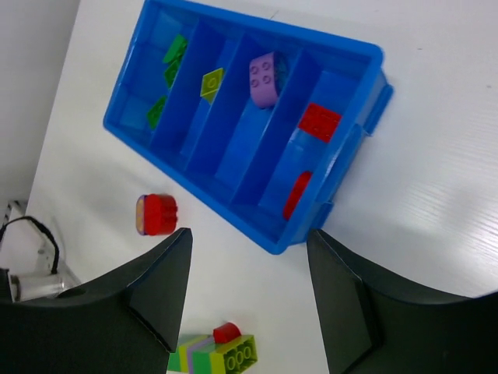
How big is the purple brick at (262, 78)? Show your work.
Physical span ~ 5.7 cm
Opposite edges: (261, 56), (265, 106)
Span in the image = sqrt((265 - 261)**2 + (106 - 56)**2) = 50 px
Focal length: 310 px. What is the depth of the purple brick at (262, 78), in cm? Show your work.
Depth = focal length * physical span / span in the image = 310 * 5.7 / 50 = 35.3 cm
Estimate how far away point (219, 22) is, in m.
0.358
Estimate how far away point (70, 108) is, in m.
0.677
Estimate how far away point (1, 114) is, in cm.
73.2
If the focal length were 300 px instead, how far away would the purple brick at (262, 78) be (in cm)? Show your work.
Depth = focal length * physical span / span in the image = 300 * 5.7 / 50 = 34.2 cm
